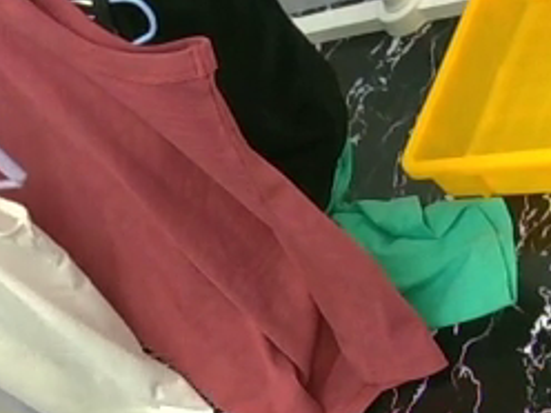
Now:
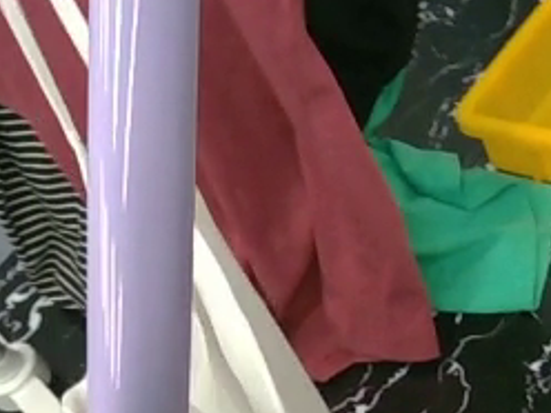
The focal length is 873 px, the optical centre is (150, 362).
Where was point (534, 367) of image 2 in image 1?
[527, 350]
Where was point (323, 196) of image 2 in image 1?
[307, 266]
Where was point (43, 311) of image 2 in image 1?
out of view
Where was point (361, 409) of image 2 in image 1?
out of view
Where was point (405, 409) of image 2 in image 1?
out of view
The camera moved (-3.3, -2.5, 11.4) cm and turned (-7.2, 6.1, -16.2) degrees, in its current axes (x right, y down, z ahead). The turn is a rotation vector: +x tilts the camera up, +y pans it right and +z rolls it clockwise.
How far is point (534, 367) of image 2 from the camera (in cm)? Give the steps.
Same point in image 1: (527, 350)
Lens distortion: small
Corrected for the turn = (527, 350) rotated by (7.2, -6.1, 16.2) degrees = (427, 333)
Parallax in x = 427 − 534 = -107 px
Pixels from centre = 427 − 150 = 277 px
Depth = (focal length × move right − pixels from centre × move ahead) ÷ parallax = (873 × (-3.3) − 277 × 11.4) ÷ (-107) = (-2880.9 − 3157.8) ÷ (-107) = -6038.7 ÷ (-107) = 56.4 cm
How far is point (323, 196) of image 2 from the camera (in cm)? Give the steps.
Same point in image 1: (307, 266)
Lens distortion: small
Corrected for the turn = (307, 266) rotated by (7.2, -6.1, 16.2) degrees = (252, 192)
Parallax in x = 252 − 323 = -71 px
Pixels from centre = 252 − 150 = 102 px
Depth = (focal length × move right − pixels from centre × move ahead) ÷ parallax = (873 × (-3.3) − 102 × 11.4) ÷ (-71) = (-2880.9 − 1162.8) ÷ (-71) = -4043.7 ÷ (-71) = 57.0 cm
